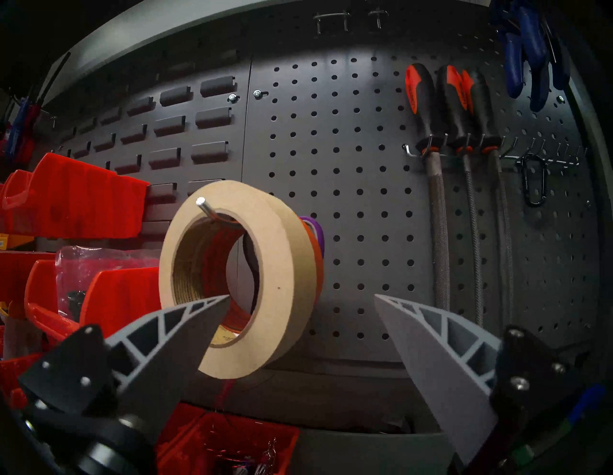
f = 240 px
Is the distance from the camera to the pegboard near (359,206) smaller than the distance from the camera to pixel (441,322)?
no

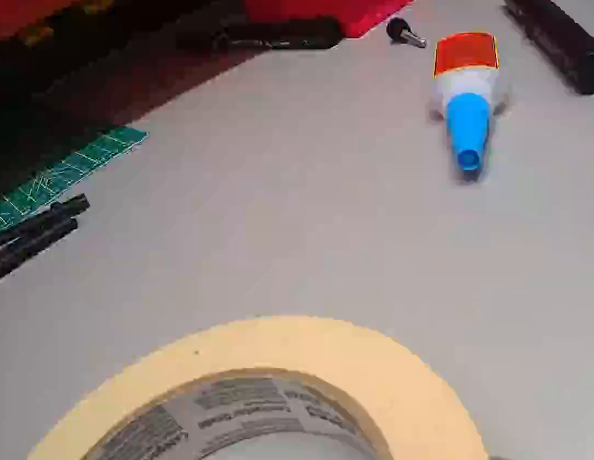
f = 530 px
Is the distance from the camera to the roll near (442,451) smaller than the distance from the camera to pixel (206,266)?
yes

